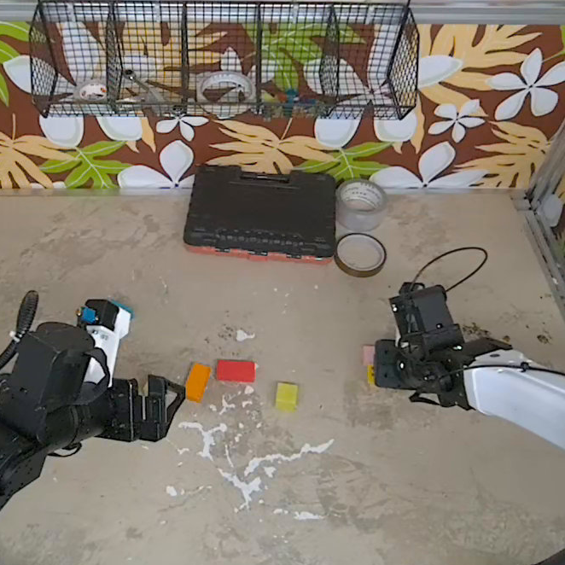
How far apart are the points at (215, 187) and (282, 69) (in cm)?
26.3
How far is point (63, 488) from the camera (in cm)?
88.3
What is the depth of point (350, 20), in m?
0.945
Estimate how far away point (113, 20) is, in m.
0.947
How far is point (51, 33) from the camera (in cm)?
95.8
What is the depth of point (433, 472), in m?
0.893
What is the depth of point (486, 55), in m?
1.028
